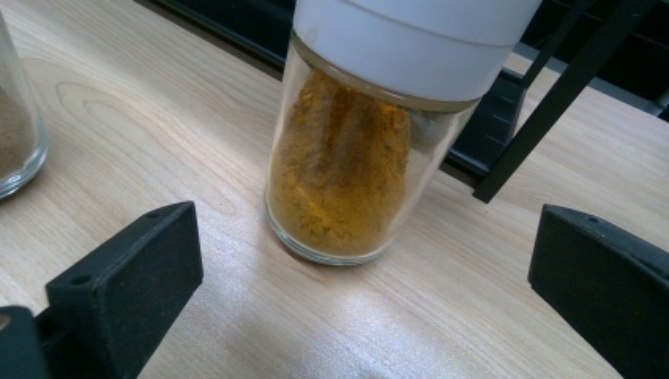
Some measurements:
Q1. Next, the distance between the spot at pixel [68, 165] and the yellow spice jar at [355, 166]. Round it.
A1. About 14cm.

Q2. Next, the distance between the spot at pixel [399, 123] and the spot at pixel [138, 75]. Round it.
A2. About 21cm.

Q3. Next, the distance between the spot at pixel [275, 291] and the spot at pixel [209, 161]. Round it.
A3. About 8cm.

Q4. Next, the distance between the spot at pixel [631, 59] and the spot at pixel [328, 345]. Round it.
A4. About 199cm.

